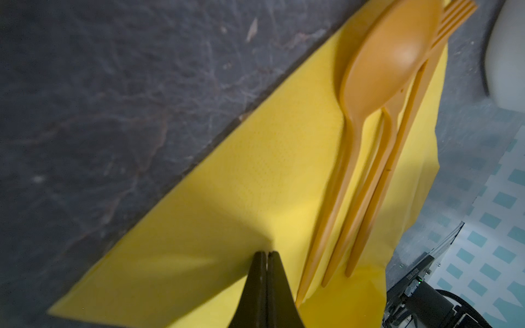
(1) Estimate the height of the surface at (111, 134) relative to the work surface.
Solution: 0.0cm.
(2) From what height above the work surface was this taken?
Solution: 5.8cm.
